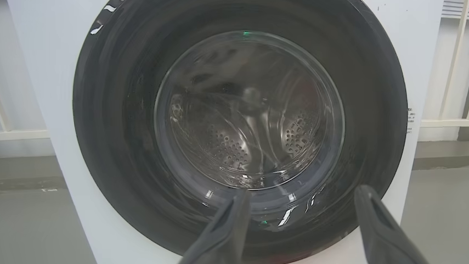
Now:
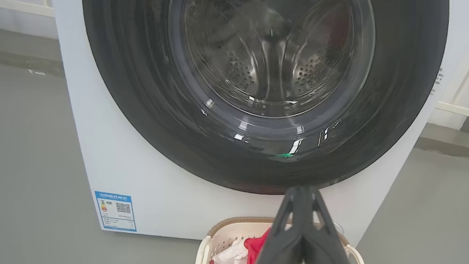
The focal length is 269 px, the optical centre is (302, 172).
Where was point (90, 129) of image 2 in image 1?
[102, 243]
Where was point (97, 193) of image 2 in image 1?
out of view
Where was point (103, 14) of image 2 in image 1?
[97, 145]
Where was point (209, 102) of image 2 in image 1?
[208, 193]
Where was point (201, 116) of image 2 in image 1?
[204, 208]
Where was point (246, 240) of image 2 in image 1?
out of view
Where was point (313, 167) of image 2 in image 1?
[317, 228]
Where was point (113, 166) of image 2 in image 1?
out of view
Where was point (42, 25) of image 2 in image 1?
[48, 145]
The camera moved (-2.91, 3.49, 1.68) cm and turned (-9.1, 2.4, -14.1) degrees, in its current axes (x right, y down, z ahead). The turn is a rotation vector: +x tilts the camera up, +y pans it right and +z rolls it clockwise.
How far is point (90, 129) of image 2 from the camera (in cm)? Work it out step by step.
In image 1: (102, 243)
Lens distortion: too large to triangulate
Depth by eye ≈ 44.9 cm
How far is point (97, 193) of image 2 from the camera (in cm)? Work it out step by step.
In image 1: out of view, so can't triangulate
Depth by eye ≈ 52.7 cm
